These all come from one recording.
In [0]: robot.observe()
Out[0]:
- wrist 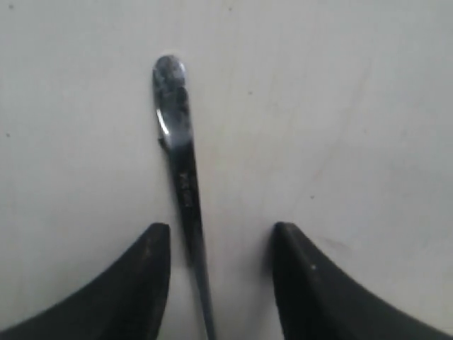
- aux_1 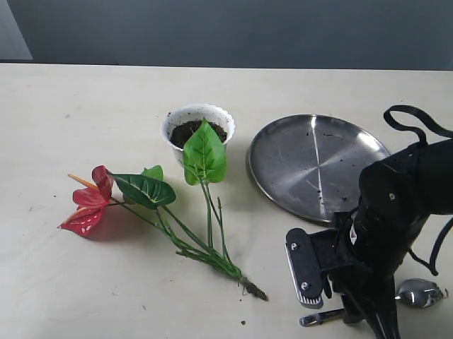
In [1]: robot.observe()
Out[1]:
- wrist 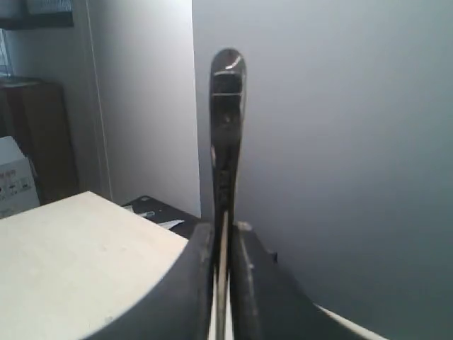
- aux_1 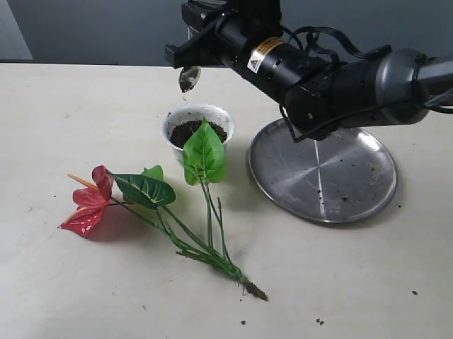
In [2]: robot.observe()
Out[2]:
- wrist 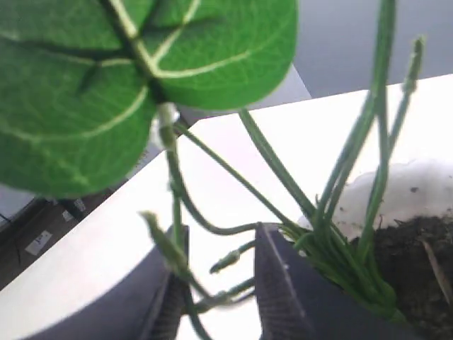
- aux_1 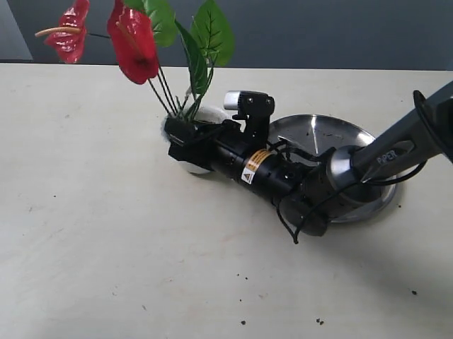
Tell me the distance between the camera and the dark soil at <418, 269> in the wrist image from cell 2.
167 millimeters
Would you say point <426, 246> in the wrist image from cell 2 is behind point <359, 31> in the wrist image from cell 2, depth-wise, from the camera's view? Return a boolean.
false
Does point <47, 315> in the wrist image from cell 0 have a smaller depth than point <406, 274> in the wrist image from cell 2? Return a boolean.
true
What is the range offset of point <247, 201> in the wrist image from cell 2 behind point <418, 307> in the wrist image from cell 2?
287 millimeters
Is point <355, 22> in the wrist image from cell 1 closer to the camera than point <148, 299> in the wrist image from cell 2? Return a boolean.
false
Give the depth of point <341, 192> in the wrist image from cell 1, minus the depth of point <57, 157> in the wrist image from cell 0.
548 millimeters
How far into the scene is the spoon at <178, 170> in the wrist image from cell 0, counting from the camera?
112 millimeters
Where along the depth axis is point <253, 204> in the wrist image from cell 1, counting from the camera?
832 millimeters
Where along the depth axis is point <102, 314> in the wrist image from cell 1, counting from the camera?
474 millimeters
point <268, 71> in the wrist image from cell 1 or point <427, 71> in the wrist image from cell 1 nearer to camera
point <427, 71> in the wrist image from cell 1
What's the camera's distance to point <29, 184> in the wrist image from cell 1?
1463 millimeters
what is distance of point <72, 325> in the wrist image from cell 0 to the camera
62 millimeters
